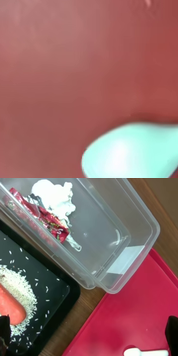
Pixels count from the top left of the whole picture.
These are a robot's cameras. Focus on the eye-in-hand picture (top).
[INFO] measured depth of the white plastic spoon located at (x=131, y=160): 16.1 centimeters
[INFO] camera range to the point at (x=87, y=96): 17.0 centimeters
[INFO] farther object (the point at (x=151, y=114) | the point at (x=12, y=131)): The point at (x=12, y=131)
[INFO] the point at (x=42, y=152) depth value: 18.6 centimeters
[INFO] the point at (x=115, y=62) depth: 16.2 centimeters
